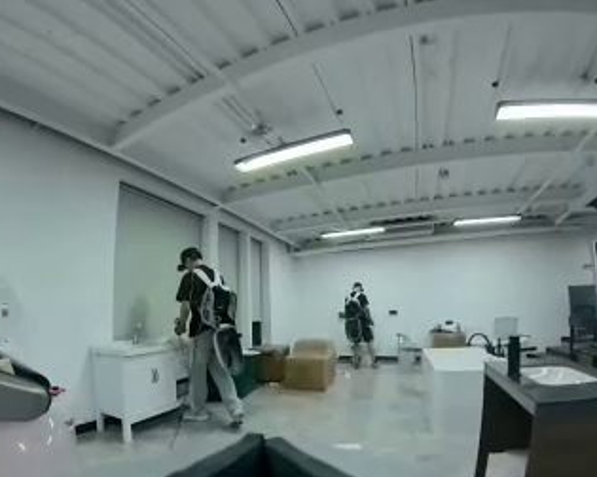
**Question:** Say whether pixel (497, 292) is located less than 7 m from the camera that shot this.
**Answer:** yes

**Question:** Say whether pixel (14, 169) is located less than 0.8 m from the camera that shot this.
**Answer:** no

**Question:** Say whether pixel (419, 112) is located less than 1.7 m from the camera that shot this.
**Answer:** no

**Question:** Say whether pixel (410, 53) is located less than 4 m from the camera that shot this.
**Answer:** yes

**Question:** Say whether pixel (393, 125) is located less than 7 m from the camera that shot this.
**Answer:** yes

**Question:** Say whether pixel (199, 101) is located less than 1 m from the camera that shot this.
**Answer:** no

